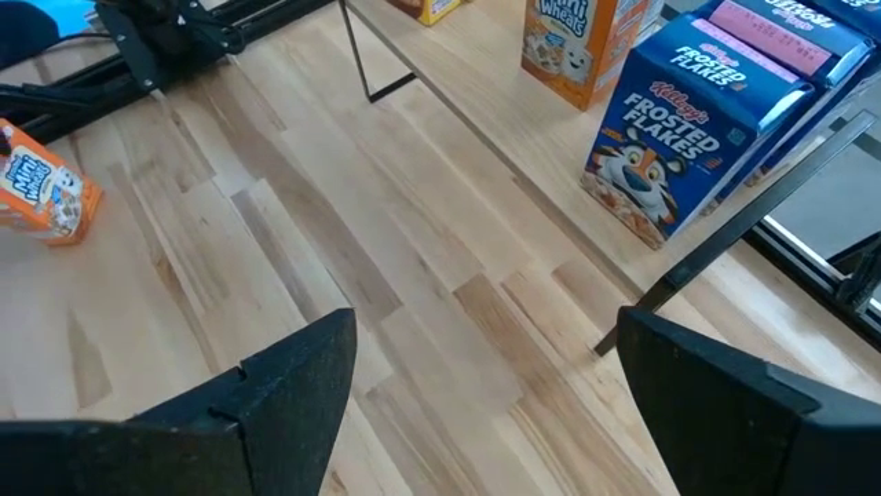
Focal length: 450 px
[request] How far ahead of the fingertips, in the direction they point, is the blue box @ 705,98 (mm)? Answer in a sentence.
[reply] The remaining forward travel before the fingers are even with the blue box @ 705,98 is 118 millimetres.
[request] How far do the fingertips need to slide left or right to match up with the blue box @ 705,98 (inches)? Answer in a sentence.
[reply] To be in line with the blue box @ 705,98, the fingertips should slide 4.2 inches to the right.
